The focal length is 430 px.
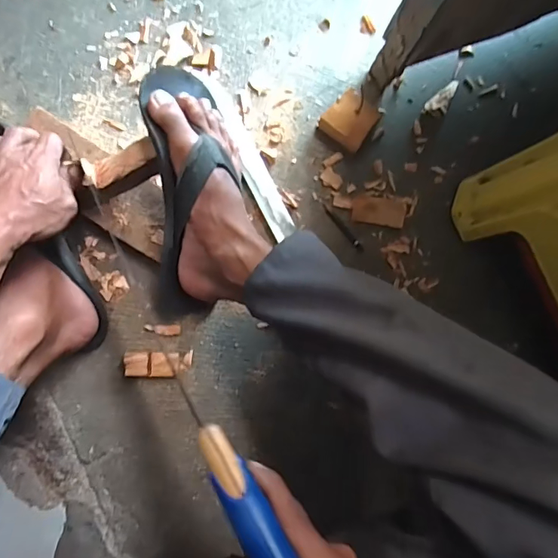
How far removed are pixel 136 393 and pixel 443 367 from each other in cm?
38.7

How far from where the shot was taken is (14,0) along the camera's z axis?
0.57 meters

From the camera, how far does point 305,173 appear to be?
0.59 m

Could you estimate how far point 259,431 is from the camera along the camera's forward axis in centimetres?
54.9

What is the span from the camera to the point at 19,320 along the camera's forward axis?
0.43 metres

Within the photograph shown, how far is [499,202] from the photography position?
0.52m

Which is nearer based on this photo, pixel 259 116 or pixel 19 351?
pixel 19 351

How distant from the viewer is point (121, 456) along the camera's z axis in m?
0.53

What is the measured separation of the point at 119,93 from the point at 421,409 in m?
0.54

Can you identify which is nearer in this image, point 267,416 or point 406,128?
point 267,416

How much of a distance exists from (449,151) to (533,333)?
0.27 m

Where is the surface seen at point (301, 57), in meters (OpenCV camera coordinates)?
(0.033, -0.313, 0.609)

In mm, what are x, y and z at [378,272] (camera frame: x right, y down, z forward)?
(136, -9, 585)

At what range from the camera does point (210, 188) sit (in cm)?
44.8

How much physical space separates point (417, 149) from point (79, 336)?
50.5 cm

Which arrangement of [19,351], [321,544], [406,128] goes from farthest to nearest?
[406,128]
[19,351]
[321,544]

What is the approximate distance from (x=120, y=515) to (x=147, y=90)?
1.615 feet

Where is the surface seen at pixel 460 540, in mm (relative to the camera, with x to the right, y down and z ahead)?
(112, 161, 266)

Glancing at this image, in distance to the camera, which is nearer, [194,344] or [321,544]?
[321,544]

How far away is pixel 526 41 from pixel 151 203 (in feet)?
1.95

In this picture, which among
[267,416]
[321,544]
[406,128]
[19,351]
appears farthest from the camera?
[406,128]

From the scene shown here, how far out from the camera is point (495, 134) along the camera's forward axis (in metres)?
0.63

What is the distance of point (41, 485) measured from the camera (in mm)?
522
